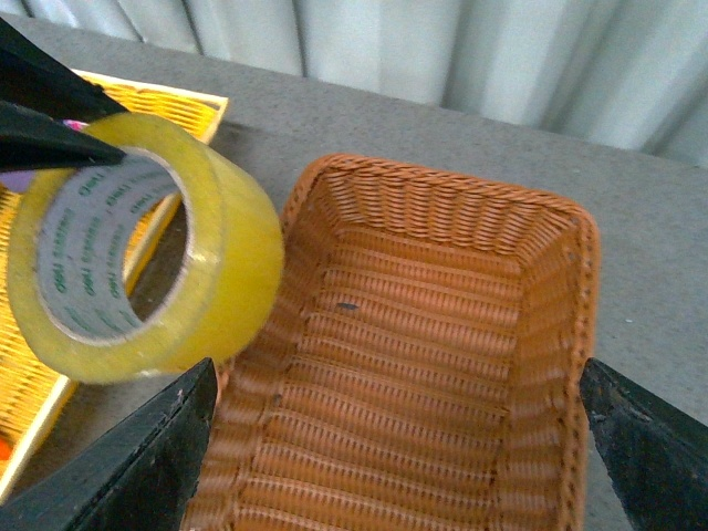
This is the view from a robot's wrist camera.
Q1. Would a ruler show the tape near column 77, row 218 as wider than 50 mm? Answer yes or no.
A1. yes

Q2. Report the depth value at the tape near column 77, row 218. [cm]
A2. 20.1 cm, roughly.

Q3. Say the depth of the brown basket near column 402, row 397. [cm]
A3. Somewhere near 33.7 cm.

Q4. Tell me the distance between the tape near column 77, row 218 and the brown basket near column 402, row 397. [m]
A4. It comes to 0.245 m.

